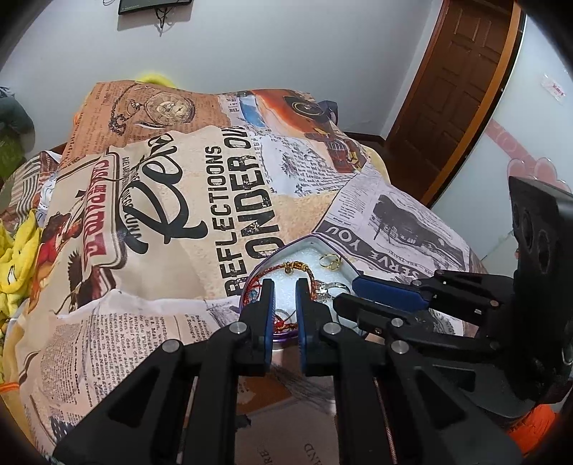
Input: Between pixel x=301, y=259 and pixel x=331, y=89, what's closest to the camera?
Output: pixel x=301, y=259
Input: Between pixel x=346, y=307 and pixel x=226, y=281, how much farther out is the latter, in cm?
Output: 5.3 cm
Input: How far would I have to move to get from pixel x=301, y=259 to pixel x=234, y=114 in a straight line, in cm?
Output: 52.9 cm
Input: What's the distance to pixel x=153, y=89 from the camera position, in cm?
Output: 39.1 cm
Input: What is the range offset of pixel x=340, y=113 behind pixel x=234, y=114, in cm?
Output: 106.5 cm
